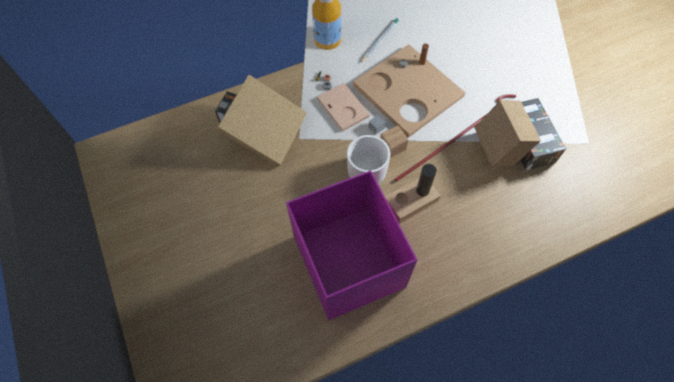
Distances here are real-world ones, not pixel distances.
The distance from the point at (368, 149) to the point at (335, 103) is 11.8 cm.
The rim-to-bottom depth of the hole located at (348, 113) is 0.4 cm.
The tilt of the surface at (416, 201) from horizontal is 0 degrees.
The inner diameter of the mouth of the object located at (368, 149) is 6.5 cm.
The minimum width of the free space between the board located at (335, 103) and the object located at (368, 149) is 5.6 cm.
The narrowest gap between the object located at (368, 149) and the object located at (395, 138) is 1.2 cm.
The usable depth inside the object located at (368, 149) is 5.4 cm.
